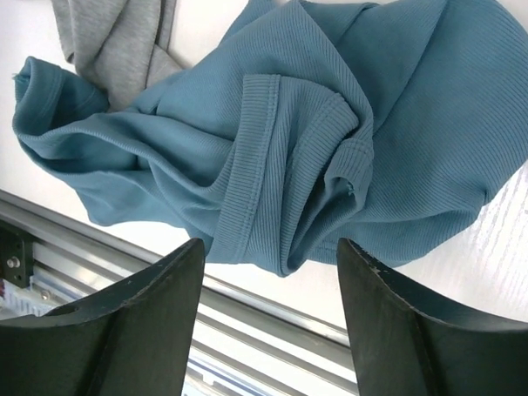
Relative to the gripper, how far over to the left or right is the grey garment at (113, 27), in mm?

Left 117 millimeters.

Distance the end effector must still advance to draw even with the grey garment at (113, 27), in mm?

176 millimeters.

